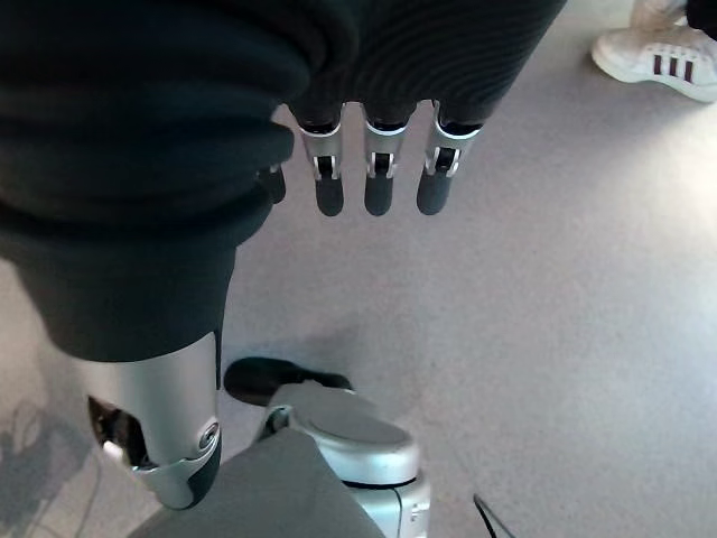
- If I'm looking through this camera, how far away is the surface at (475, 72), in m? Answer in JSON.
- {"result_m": 0.082}
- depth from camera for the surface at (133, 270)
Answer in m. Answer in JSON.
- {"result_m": 0.062}
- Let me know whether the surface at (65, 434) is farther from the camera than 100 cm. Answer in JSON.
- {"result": false}
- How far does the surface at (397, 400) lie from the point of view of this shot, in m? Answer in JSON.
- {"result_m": 0.574}
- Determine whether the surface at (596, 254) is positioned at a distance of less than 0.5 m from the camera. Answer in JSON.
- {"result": false}
